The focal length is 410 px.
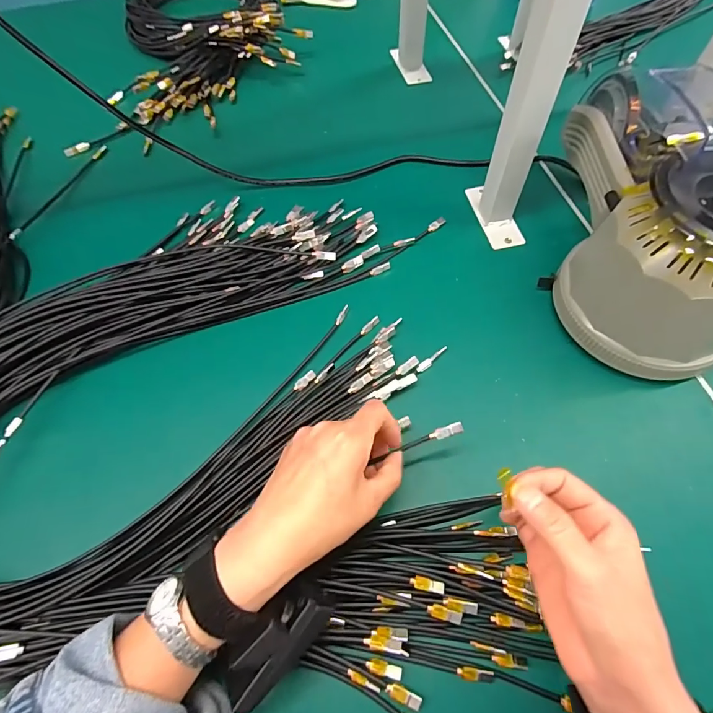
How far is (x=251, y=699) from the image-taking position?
243 millimetres

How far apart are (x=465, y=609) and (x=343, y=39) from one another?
831 mm

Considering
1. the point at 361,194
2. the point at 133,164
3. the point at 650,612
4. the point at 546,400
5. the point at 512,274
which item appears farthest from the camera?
the point at 133,164

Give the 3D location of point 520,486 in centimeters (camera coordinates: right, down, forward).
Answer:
(9.7, 7.6, 23.9)

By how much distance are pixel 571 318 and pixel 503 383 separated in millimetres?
91

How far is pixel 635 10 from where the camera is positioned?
27.42 inches

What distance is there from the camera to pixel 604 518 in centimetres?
23.5

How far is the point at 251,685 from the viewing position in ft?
0.786

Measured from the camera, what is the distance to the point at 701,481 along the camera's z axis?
0.325 metres

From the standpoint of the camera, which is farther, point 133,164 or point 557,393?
point 133,164

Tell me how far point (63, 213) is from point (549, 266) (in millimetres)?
578

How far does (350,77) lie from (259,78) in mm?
138

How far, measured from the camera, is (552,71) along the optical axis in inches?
12.85

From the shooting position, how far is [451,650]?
0.286 meters

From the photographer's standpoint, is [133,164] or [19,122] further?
[19,122]

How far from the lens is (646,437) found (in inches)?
13.54

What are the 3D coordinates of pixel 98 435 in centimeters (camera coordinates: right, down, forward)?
(-25.2, 7.7, 42.2)

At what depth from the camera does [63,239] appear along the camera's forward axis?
0.524m

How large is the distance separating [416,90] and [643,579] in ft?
2.134

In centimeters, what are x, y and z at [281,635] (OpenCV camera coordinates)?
(-4.1, 15.7, 23.9)

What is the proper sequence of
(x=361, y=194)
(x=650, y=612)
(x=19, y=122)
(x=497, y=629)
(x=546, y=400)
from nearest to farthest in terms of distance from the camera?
(x=650, y=612)
(x=497, y=629)
(x=546, y=400)
(x=361, y=194)
(x=19, y=122)

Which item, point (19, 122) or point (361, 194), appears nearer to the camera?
point (361, 194)

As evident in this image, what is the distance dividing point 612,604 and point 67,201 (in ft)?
2.180
